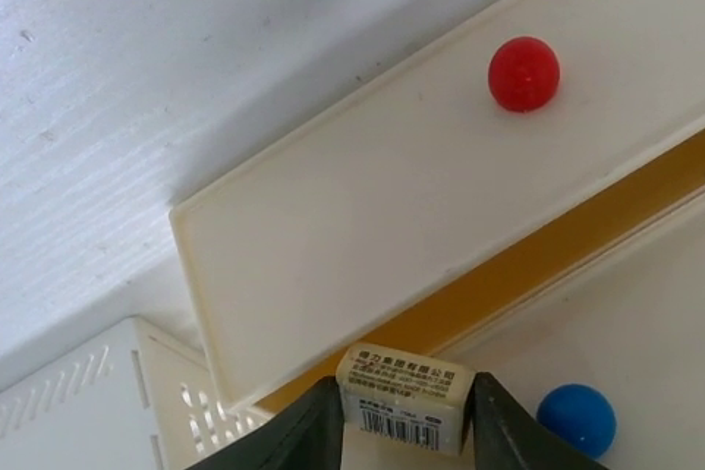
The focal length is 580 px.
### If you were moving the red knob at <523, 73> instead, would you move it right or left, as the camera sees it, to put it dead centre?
Left.

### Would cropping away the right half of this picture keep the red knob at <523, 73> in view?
No.

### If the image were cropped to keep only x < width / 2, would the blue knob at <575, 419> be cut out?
Yes.

